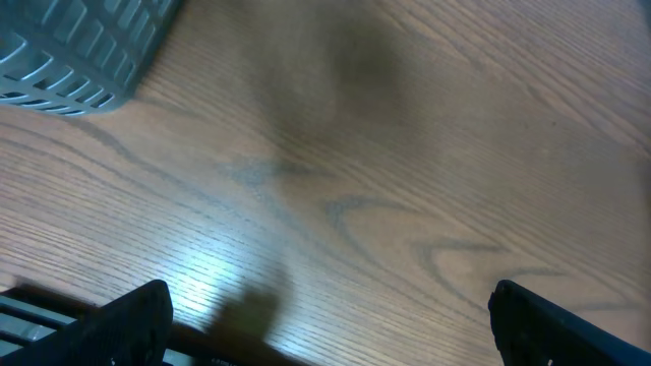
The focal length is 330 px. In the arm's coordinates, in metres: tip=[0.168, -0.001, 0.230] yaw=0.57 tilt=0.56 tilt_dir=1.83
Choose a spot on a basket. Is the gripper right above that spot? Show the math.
Basket: pixel (79, 44)
Spot straight below the gripper: (280, 232)
Gap right in the image: about -0.128 m
Gap up in the image: about 0.121 m
Image right, in the arm's axes = (cos(yaw), sin(yaw)) = (cos(0.57), sin(0.57)) = (0.842, 0.540)
Image up, in the arm's axes = (-sin(yaw), cos(yaw)) = (-0.540, 0.842)
Move = gap right * image right + gap up * image up = -0.128 * (0.842, 0.540) + 0.121 * (-0.540, 0.842) = (-0.173, 0.033) m
Target = tip + move = (0.168, -0.001) + (-0.173, 0.033) = (-0.005, 0.032) m
Length of the move = sqrt((-0.173)^2 + 0.033^2) = 0.176 m
Lined up (within 0.02 m)? 0.176 >= 0.02, so no
